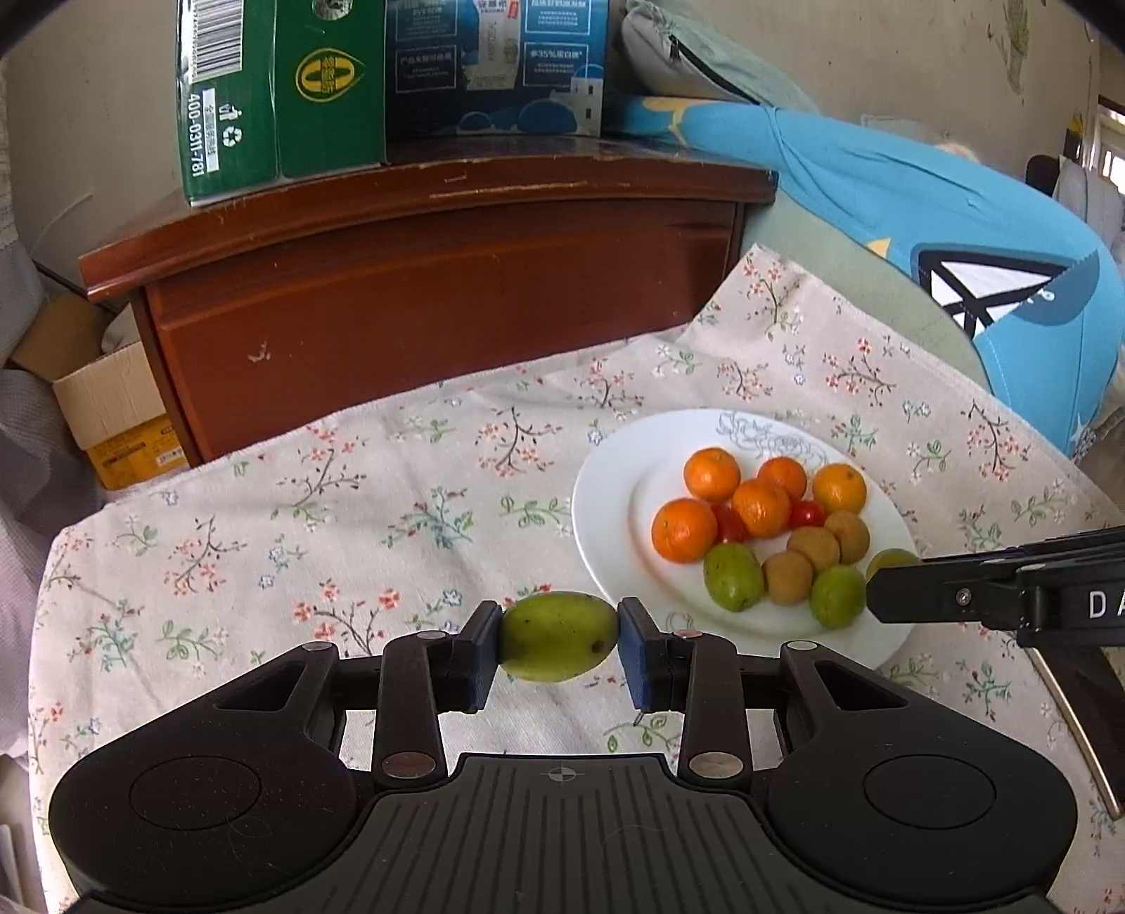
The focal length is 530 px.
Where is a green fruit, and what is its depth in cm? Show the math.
Location: (553, 636)
Endpoints: (559, 592), (559, 681)
Apparent size = 681 − 592 = 89 px
Real size ≈ 2.5 cm
Depth = focal length × real size / apparent size = 530 × 2.5 / 89 = 14.9 cm
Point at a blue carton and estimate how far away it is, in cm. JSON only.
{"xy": [470, 68], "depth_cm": 39.9}
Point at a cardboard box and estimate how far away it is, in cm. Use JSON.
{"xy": [279, 84], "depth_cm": 17.6}
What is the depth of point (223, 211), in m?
0.200
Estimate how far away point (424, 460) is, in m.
0.308
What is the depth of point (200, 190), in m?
0.193
